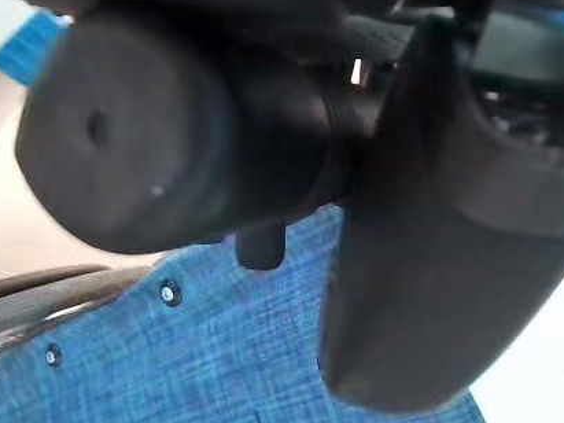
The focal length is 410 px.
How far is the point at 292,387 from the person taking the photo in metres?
0.166

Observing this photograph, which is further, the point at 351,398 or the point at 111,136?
the point at 351,398

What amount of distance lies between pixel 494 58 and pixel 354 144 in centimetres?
2.9

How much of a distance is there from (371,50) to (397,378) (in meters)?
0.057

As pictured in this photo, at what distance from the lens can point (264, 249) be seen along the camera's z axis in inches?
4.13

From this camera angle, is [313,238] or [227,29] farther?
[313,238]

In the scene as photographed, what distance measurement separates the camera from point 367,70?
83 mm

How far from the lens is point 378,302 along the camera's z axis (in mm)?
63

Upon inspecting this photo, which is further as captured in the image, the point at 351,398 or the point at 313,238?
the point at 313,238

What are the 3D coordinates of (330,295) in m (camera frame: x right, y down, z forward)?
(0.008, 0.015, 0.073)

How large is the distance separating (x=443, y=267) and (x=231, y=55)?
0.133 feet

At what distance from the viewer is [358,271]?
0.215 feet

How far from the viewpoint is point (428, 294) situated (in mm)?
59

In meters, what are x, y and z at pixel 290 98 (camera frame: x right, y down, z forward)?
(0.001, -0.017, 0.061)

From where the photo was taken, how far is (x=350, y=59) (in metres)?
0.078

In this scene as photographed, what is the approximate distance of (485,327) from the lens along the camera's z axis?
6.0cm

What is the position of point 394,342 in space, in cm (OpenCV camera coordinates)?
(1.8, 2.0, 6.5)

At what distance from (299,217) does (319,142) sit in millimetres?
14

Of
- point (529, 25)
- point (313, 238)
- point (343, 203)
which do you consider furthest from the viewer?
point (313, 238)

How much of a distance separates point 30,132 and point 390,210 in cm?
4.9

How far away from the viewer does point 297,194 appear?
67mm

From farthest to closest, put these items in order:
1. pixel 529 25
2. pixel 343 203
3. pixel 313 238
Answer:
pixel 313 238
pixel 343 203
pixel 529 25

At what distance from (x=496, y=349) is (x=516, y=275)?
0.62 inches
